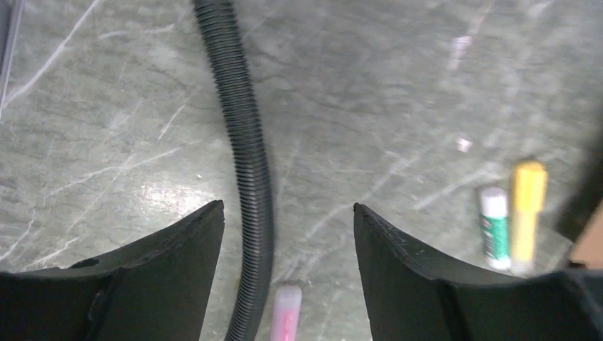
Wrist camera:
the glue stick at x=493, y=195 left/right from fingers (m; count left as positive): -0.174
fingertip-to-ribbed black hose distance (m): 0.074
the yellow marker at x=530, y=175 sideways distance from gripper (m; count left as positive): -0.207
axial distance tip to the yellow marker (m): 0.087
